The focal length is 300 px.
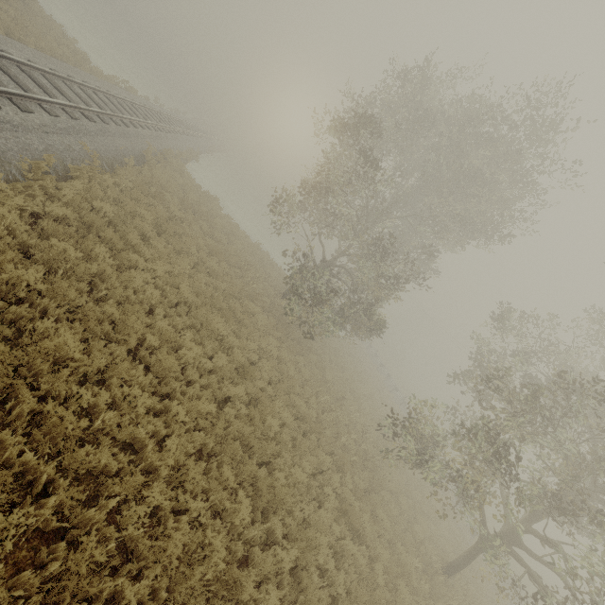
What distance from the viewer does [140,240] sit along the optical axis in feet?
34.6

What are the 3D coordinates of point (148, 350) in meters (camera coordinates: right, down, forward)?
(-3.90, 1.21, 7.67)

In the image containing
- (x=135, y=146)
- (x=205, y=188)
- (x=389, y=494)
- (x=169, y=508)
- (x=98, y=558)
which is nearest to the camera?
(x=98, y=558)

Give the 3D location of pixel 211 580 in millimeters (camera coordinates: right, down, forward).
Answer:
(-1515, 4623, 5023)

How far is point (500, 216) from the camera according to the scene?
15.2 metres

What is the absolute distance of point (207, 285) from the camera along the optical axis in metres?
12.5

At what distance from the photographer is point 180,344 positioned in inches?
336

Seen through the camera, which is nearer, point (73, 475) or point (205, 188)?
point (73, 475)

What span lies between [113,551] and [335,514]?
21.7 feet

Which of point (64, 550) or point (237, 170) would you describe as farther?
point (237, 170)

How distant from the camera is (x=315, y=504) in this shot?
8.81 metres

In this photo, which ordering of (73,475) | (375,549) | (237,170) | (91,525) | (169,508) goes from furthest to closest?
(237,170), (375,549), (169,508), (73,475), (91,525)

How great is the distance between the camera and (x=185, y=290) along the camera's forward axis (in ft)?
32.7

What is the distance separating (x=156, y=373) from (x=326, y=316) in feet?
32.6

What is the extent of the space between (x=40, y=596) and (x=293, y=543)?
510cm

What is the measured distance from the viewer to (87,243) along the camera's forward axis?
7434 mm

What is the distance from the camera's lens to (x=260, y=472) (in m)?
7.64

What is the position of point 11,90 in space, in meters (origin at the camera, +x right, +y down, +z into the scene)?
(-8.21, -5.99, 8.54)

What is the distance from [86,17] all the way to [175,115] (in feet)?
55.2

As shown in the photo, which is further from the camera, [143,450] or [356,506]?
[356,506]

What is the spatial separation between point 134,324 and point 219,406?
327 cm

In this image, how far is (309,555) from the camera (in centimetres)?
699
